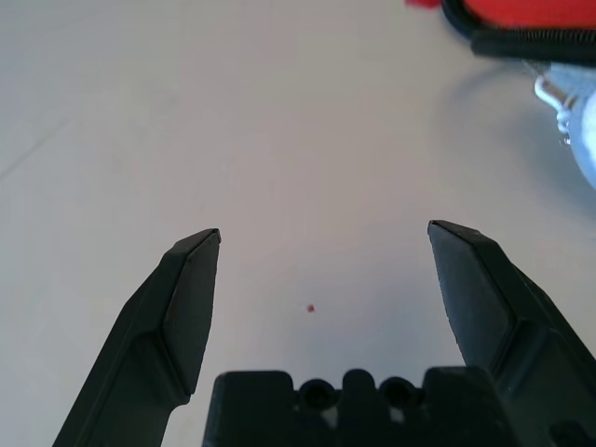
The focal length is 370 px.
* **the spot at (423, 397) distance to camera:** 62 mm
* **the spot at (254, 213) distance to camera:** 274 mm
* **the spot at (142, 413) distance to camera:** 76 mm
* **the spot at (443, 50) distance to camera:** 285 mm
* **the spot at (281, 251) distance to camera:** 254 mm
